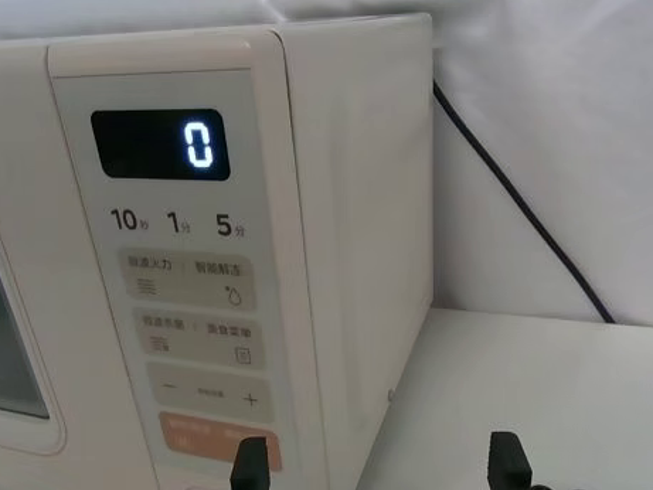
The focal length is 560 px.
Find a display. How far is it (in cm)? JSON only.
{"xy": [143, 143], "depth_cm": 19.2}
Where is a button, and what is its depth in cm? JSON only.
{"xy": [197, 436], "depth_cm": 24.8}
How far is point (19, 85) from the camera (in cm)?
19.8
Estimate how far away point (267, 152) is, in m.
0.181
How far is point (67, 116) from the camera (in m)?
0.197
